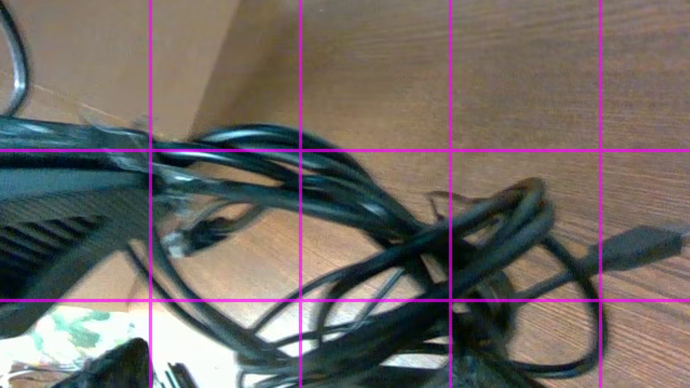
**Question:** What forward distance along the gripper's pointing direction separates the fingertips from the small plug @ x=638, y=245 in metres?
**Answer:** Roughly 0.130 m.

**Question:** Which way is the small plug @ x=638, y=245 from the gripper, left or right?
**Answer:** Right.

